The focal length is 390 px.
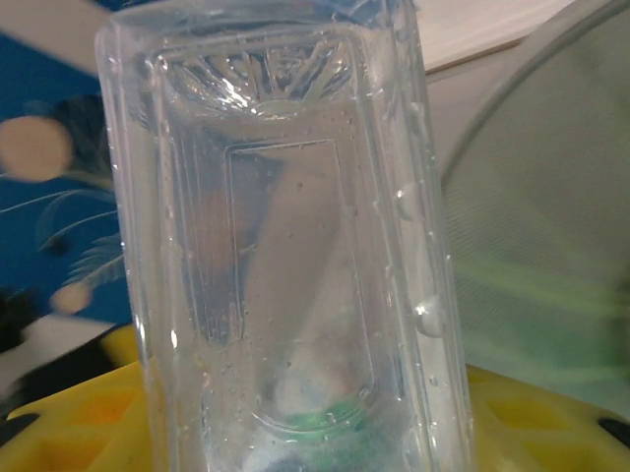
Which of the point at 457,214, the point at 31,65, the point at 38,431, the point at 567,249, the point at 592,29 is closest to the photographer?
the point at 38,431

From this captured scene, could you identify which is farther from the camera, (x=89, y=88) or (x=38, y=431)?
(x=89, y=88)

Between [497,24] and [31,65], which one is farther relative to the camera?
[497,24]

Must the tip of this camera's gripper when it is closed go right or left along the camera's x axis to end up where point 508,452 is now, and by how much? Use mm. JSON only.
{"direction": "right", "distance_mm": 29}

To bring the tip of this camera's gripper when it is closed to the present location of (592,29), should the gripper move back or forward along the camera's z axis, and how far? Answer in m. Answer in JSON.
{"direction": "forward", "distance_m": 0.115}

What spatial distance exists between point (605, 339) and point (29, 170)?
2.503 ft

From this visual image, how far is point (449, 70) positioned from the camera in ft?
2.354

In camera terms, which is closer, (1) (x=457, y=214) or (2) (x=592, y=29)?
(2) (x=592, y=29)

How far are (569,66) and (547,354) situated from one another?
0.209 meters

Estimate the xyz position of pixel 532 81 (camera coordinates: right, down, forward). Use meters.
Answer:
(0.133, -0.094, 0.233)

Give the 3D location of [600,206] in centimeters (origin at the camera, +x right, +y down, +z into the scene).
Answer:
(23.3, -2.4, 31.0)

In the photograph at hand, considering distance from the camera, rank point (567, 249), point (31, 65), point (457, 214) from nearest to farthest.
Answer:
point (457, 214) < point (567, 249) < point (31, 65)

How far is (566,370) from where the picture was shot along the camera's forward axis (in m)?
0.306

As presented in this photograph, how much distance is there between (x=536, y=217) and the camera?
0.968 ft

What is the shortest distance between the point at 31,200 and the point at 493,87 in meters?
0.650

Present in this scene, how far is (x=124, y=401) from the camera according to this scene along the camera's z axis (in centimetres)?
6.9

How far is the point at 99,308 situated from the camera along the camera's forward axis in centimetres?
66.5

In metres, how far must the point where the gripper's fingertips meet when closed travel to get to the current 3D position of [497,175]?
0.228

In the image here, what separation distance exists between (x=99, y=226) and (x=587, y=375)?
27.43 inches

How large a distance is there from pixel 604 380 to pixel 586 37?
0.927 feet

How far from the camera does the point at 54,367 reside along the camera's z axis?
258mm

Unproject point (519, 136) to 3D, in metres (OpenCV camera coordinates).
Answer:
(0.137, -0.066, 0.255)

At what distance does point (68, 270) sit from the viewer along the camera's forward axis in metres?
0.637

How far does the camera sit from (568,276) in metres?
0.335

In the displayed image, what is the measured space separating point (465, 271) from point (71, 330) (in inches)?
25.40

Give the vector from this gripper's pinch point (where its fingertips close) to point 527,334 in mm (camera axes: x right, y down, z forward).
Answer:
(161, 41, 196)

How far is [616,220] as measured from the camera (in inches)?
12.88
